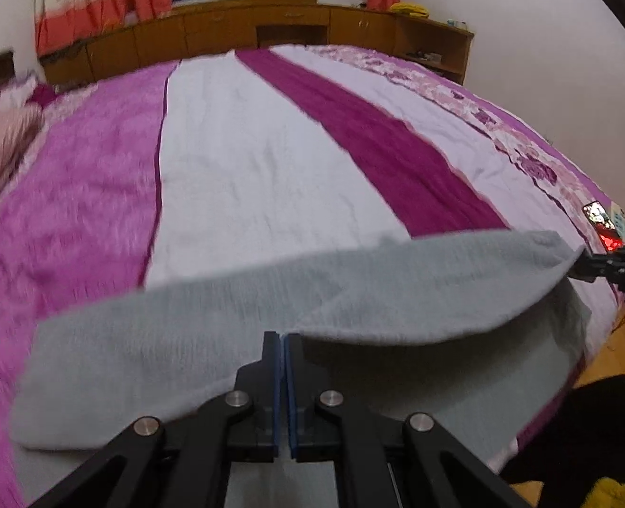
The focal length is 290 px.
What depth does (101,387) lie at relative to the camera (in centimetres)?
13.5

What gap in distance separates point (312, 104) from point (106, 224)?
1.544 feet

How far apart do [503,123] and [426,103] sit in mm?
258

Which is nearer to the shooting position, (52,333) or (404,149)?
(52,333)

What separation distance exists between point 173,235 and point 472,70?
238.8 centimetres

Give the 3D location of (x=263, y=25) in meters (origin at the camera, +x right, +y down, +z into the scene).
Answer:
(-0.302, -1.762, 1.696)

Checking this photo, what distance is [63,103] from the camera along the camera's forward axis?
2.772 feet

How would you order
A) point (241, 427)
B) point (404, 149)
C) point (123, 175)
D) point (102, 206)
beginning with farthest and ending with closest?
point (404, 149)
point (123, 175)
point (102, 206)
point (241, 427)

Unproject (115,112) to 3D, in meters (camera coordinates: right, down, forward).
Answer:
(-0.524, -0.400, 0.590)

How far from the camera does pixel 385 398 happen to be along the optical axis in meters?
0.175

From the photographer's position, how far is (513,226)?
1.133 feet

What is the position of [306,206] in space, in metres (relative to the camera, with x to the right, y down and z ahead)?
(-0.007, -0.055, 0.336)

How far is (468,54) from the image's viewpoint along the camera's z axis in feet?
5.170

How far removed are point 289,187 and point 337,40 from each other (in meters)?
2.346

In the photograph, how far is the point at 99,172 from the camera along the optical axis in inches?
15.16

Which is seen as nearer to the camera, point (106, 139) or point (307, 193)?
point (307, 193)

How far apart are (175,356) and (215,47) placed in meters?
2.316

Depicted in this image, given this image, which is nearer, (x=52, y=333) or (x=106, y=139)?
(x=52, y=333)

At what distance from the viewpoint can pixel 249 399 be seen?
0.073 m

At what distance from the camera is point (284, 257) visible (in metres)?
0.281

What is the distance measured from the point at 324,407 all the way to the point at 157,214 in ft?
1.103

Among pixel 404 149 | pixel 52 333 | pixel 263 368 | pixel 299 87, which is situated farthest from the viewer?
pixel 299 87

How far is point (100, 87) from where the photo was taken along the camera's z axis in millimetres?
910
